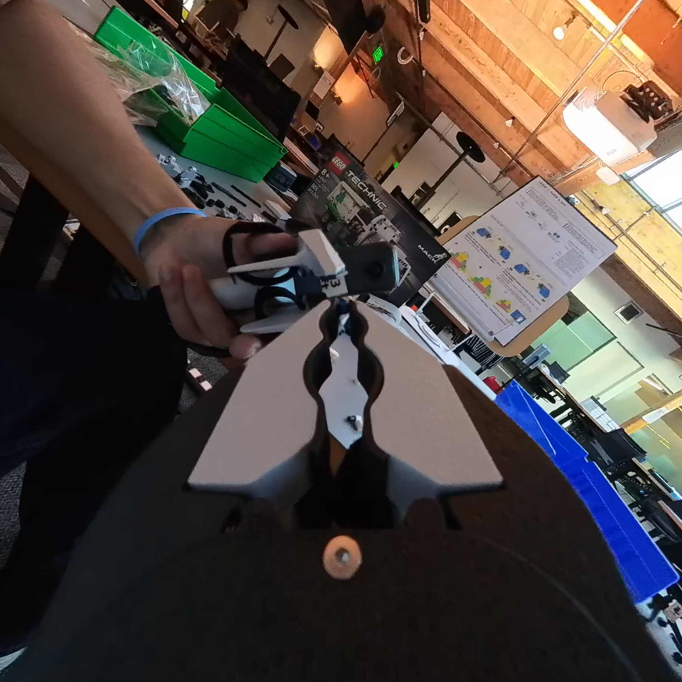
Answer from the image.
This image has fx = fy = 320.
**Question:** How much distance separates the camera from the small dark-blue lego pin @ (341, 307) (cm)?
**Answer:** Around 13.4 cm

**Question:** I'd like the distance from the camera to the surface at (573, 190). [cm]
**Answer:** Around 475.4 cm

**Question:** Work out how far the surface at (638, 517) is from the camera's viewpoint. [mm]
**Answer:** Around 4584 mm

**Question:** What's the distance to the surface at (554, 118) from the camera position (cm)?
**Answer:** Around 460.8 cm

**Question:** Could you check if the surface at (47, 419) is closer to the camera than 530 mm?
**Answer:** Yes

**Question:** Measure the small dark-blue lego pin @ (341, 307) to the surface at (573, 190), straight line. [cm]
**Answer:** Around 624.7 cm

